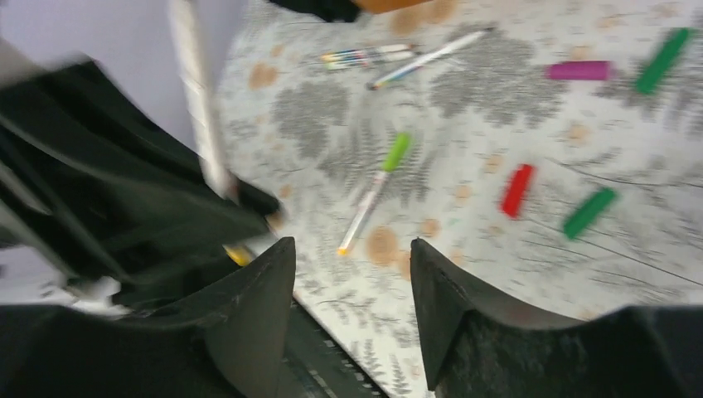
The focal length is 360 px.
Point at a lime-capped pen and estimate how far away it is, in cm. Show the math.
Location: (401, 144)
Opposite edges: (340, 254), (406, 134)
Span in pixels = sqrt((406 - 340)^2 + (254 - 134)^2) = 137 px
Physical span ≈ 14.5 cm
Distance = focal length * physical span / span in pixels = 360 * 14.5 / 137 = 38.1 cm
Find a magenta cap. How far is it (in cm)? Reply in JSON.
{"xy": [574, 70], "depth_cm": 25.6}
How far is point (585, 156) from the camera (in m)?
0.251
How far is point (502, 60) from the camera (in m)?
0.301
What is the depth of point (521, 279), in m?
0.269
